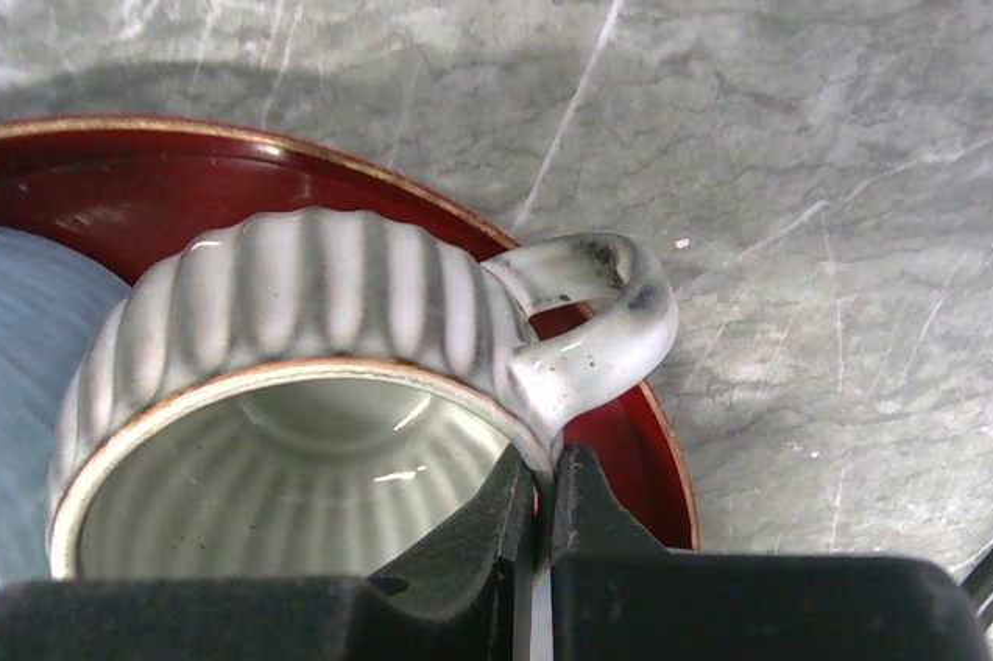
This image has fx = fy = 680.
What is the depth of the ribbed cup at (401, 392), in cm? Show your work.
Actual span ≈ 9.5 cm
Edge pixels: (67, 392), (619, 392)
Span in the image = 619 - 67 = 552 px
Depth = focal length × actual span / span in the image = 680 × 9.5 / 552 = 11.7 cm
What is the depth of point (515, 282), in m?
0.14
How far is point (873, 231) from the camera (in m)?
0.22
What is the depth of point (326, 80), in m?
0.18
